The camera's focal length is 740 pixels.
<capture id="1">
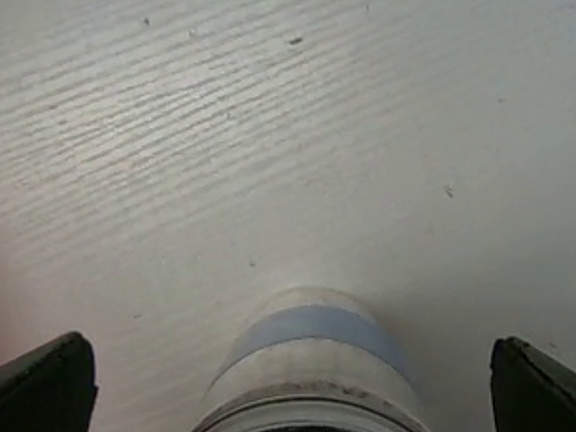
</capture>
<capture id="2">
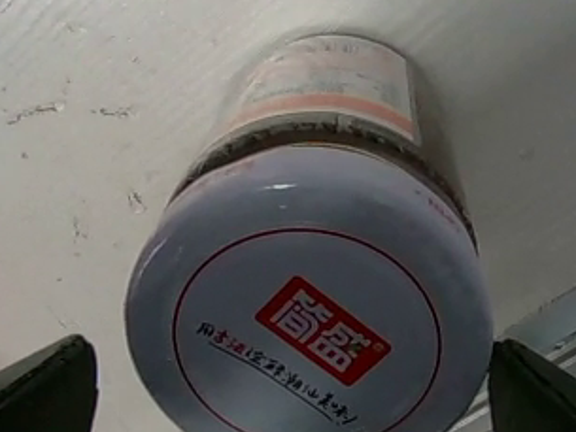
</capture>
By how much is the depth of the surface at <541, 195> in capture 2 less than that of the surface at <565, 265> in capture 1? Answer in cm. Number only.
5.0
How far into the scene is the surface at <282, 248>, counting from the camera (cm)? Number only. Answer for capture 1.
25.9
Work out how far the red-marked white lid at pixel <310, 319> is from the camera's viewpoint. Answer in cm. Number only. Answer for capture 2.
11.6
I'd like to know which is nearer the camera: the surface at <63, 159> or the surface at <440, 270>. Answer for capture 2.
surface at <440, 270>
